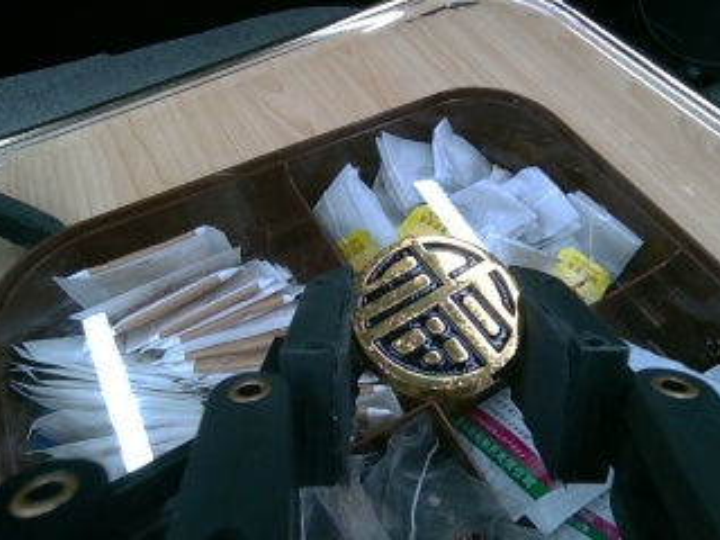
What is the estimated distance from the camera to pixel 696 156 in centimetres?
30.5

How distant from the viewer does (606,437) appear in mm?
72

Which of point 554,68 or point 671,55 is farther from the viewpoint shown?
point 671,55

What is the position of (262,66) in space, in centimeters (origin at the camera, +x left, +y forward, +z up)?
(7.0, 35.7, 14.7)

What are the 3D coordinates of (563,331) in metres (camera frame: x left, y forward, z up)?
(-0.032, 0.075, -0.010)

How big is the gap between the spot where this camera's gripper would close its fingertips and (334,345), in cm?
4.3

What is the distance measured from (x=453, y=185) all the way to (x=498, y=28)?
222 millimetres

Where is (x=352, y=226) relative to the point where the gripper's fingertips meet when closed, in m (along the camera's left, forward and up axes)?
(0.019, 0.108, 0.026)

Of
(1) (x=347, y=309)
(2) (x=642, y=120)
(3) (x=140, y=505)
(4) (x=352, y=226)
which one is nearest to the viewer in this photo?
(3) (x=140, y=505)

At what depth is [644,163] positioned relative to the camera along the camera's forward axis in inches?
11.89

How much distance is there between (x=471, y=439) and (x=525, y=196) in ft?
0.37

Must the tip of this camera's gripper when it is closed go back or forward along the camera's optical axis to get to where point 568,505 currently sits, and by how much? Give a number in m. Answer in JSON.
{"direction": "forward", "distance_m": 0.036}

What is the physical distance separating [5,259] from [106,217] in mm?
111

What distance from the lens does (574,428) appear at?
0.237 ft

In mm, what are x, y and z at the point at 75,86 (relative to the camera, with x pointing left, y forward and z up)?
(708, 1255, 458)

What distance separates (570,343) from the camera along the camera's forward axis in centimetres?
7.2

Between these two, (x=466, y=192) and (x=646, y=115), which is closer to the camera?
(x=466, y=192)

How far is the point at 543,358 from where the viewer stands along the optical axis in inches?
3.13

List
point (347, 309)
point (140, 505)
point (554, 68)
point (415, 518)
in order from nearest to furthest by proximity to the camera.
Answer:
point (140, 505) → point (347, 309) → point (415, 518) → point (554, 68)

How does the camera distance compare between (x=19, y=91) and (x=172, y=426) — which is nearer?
(x=172, y=426)

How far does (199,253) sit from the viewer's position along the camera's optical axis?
0.680ft

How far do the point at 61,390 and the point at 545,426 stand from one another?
16.1 centimetres

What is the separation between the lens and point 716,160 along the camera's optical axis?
303 mm

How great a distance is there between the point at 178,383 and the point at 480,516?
0.11 meters

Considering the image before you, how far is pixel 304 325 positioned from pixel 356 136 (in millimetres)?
168

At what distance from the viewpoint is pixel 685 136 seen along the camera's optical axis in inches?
12.42

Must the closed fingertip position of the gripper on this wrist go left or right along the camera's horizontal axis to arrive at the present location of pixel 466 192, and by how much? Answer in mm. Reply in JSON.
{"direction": "right", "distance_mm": 36}
